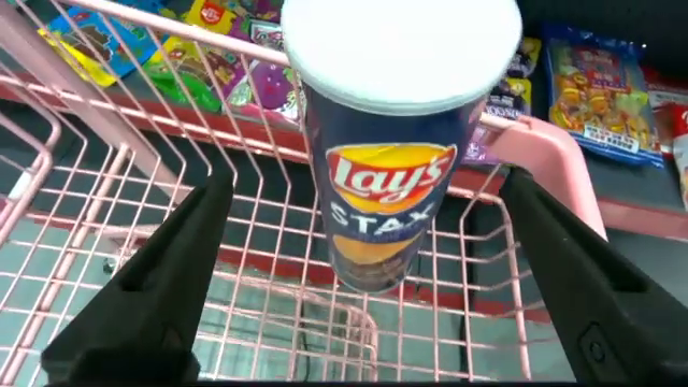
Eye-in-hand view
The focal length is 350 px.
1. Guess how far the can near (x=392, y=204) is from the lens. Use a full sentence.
The can near (x=392, y=204) sits 5.7 inches from the camera.
